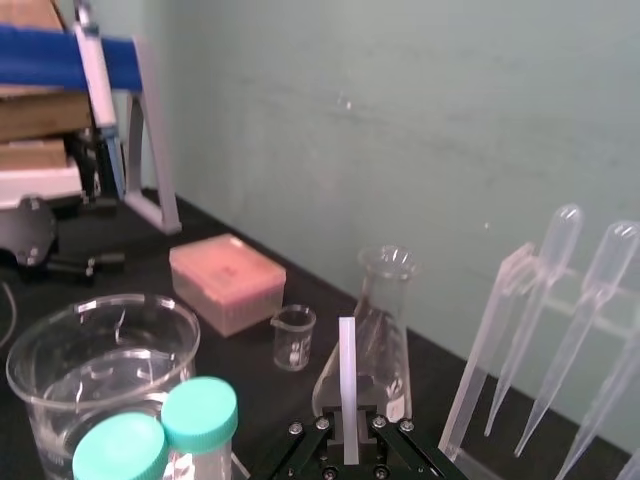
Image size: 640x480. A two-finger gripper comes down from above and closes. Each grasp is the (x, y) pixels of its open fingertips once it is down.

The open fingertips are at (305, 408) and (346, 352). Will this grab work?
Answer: No

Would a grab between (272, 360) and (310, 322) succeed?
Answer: Yes

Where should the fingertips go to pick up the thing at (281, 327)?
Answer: [[268, 350], [314, 331]]

